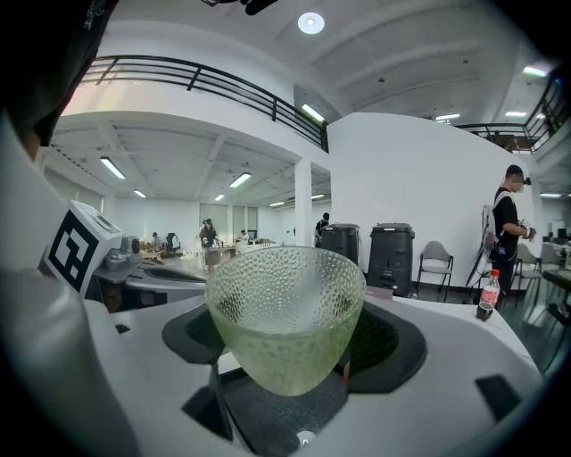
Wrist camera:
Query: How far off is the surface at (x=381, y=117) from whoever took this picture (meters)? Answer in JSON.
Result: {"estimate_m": 1.944}
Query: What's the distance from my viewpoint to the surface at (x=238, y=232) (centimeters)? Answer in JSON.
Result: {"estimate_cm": 522.5}
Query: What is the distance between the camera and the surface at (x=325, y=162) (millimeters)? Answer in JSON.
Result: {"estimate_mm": 2808}
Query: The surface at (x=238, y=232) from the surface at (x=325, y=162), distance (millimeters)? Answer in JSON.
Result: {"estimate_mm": 4055}
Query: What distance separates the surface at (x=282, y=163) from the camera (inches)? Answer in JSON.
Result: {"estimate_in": 119.0}
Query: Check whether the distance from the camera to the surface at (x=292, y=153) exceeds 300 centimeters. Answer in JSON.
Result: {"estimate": false}
